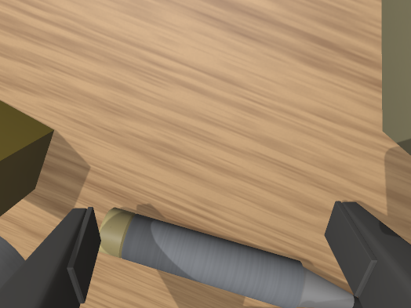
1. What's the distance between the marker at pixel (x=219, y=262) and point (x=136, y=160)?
5.1 cm
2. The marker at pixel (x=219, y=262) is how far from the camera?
11.8 cm
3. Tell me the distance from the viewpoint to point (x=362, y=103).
10.5 cm
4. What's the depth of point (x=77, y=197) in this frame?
13.6 cm
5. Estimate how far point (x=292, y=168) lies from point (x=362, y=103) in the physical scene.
3.2 cm
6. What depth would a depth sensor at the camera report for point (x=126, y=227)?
12.1 cm
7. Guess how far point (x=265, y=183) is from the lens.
12.1 cm
